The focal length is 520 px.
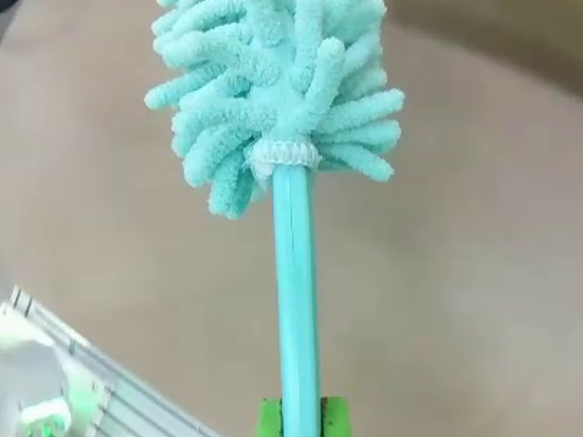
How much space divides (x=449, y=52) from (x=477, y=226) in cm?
15.8

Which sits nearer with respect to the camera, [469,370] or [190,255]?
[469,370]

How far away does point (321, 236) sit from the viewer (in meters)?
0.45

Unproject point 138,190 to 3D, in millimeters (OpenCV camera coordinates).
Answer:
(-153, -30, 509)

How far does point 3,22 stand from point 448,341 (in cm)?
223.3

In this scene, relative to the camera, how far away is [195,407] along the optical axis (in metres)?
0.46

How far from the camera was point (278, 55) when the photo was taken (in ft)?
0.42

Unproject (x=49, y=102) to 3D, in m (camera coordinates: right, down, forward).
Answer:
(-0.288, -0.146, 0.568)

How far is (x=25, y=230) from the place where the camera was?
1.807 ft

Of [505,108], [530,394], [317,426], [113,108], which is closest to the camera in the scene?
[317,426]

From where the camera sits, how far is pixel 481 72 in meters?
0.42

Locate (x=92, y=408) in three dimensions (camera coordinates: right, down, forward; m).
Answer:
(-0.271, 0.255, 0.634)

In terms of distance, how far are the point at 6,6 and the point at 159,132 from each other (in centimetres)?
23.1

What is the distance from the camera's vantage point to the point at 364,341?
42.0cm

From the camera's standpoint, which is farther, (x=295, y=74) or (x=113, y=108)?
(x=113, y=108)

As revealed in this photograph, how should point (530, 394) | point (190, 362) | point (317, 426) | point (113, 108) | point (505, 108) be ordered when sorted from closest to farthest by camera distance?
point (317, 426)
point (530, 394)
point (505, 108)
point (190, 362)
point (113, 108)

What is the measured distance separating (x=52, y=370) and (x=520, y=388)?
1.911ft

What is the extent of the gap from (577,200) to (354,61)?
334 mm

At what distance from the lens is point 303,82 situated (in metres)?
0.12

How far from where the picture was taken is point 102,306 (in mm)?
502

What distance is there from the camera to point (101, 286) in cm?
50.6

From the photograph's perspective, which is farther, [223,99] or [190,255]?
[190,255]

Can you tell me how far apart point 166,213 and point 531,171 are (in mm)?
336
